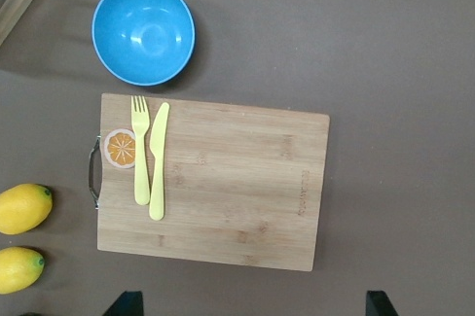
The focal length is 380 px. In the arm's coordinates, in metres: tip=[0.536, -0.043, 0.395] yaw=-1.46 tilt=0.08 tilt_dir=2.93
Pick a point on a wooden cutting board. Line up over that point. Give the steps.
Wooden cutting board: pixel (244, 166)
Going straight down, the gripper lands at: (279, 154)
Gap right in the picture ≈ -0.051 m
Gap up in the picture ≈ -0.016 m
Picture right, in the arm's axes = (cos(yaw), sin(yaw)) = (cos(-1.46), sin(-1.46)) = (0.111, -0.994)
Picture up, in the arm's axes = (-sin(yaw), cos(yaw)) = (0.994, 0.111)
Move = gap right · picture right + gap up · picture up = -0.051 · (0.111, -0.994) + (-0.016) · (0.994, 0.111) = (-0.022, 0.049) m
New position = tip + move = (0.536, -0.043) + (-0.022, 0.049) = (0.514, 0.006) m
Distance to move = √((-0.022)² + 0.049²) = 0.054 m
Already lined up (within 0.02 m)? 0.054 ≥ 0.02, so no
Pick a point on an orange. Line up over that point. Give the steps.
Orange: pixel (119, 145)
Going straight down, the gripper lands at: (279, 154)
Gap right in the picture ≈ -0.232 m
Gap up in the picture ≈ 0.019 m
Picture right, in the arm's axes = (cos(yaw), sin(yaw)) = (cos(-1.46), sin(-1.46)) = (0.111, -0.994)
Picture up, in the arm's axes = (-sin(yaw), cos(yaw)) = (0.994, 0.111)
Move = gap right · picture right + gap up · picture up = -0.232 · (0.111, -0.994) + 0.019 · (0.994, 0.111) = (-0.007, 0.233) m
New position = tip + move = (0.536, -0.043) + (-0.007, 0.233) = (0.529, 0.190) m
Distance to move = √((-0.007)² + 0.233²) = 0.233 m
Already lined up (within 0.02 m)? 0.233 ≥ 0.02, so no
